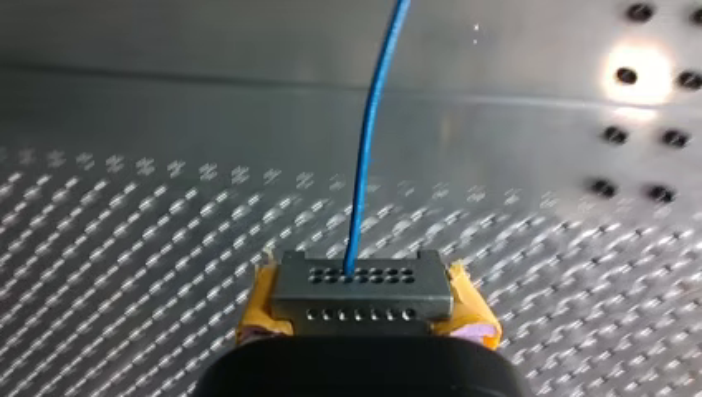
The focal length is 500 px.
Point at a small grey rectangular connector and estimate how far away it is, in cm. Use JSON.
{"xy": [386, 301], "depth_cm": 11.3}
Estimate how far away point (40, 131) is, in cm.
30.9
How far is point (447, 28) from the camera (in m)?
0.26
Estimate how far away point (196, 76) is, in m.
0.28
